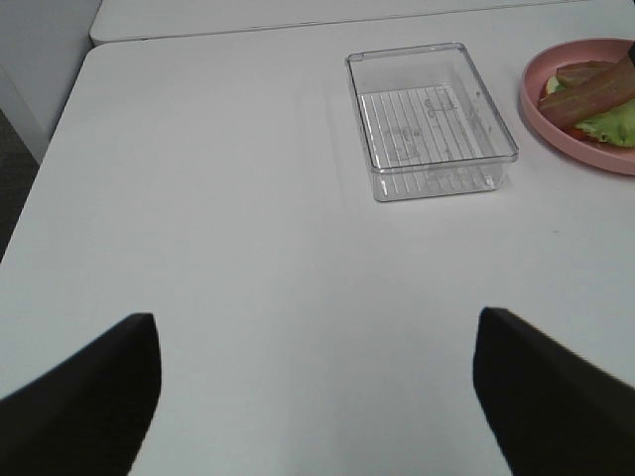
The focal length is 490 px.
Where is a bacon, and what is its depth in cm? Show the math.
Pixel: (609, 88)
Opposite edges: (584, 82), (599, 112)
Size in pixels = √((599 − 584)² + (112 − 82)²) = 34 px
Physical size ≈ 3.5 cm
Distance = focal length × physical size / size in pixels = 490 × 3.5 / 34 = 50.4 cm
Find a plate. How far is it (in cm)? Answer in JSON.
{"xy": [609, 158], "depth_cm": 46.8}
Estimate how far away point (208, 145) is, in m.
0.541
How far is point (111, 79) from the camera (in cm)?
63.3
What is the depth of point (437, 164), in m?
0.444
